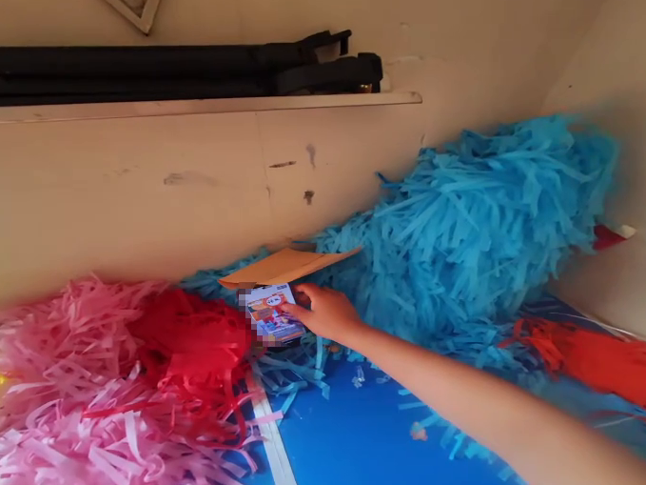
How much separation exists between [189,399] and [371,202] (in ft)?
1.715

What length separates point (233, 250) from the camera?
1.850 ft

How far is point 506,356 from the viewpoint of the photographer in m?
0.399

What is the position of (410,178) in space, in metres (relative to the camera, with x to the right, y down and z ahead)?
(0.141, -0.134, 0.511)

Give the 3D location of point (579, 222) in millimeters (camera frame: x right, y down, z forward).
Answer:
(361, -36, 433)

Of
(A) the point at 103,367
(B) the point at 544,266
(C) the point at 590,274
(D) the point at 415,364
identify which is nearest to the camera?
(D) the point at 415,364

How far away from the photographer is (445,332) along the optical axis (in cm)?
46.6

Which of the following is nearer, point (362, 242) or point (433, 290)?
point (433, 290)

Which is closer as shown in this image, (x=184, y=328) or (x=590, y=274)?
(x=184, y=328)

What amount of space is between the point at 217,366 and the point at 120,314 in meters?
0.194

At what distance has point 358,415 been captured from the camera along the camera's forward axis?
0.365 m

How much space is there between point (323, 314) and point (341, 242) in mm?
187

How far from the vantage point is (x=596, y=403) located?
0.367m

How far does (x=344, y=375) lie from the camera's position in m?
0.417

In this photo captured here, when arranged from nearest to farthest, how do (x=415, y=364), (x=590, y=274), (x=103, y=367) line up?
(x=415, y=364), (x=103, y=367), (x=590, y=274)

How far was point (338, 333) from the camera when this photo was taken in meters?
0.376

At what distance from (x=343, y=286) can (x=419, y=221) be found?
0.176 meters

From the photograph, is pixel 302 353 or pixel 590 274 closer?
pixel 302 353

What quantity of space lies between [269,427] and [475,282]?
1.293ft

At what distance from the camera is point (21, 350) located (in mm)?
370

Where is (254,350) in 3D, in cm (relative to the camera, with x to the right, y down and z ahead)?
(-10.6, 22.0, 43.6)

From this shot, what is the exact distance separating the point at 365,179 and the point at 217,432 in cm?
55.3

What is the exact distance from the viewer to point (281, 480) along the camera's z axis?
0.298 m
